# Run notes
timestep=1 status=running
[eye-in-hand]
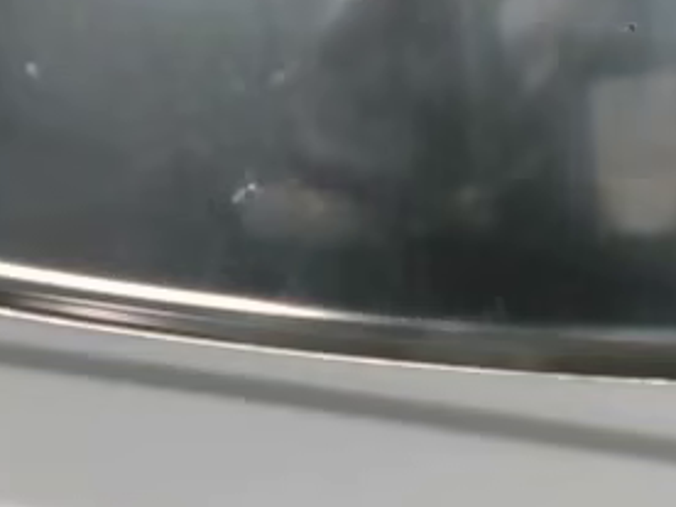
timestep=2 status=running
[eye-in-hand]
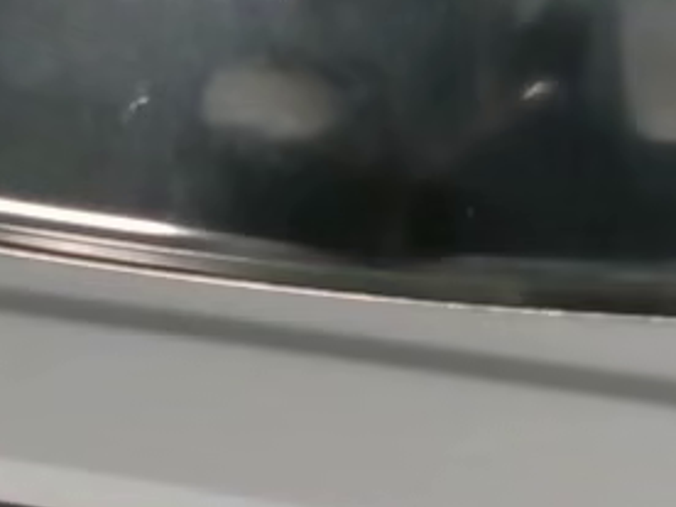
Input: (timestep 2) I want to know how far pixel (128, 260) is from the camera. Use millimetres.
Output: 154
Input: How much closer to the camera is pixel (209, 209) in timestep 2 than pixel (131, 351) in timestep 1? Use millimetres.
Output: 28
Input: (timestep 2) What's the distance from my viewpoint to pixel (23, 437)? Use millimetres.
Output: 168
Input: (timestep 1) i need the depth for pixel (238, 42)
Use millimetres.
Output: 178
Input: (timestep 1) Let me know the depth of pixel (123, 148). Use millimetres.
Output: 172
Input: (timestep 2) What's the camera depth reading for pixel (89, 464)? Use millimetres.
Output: 167
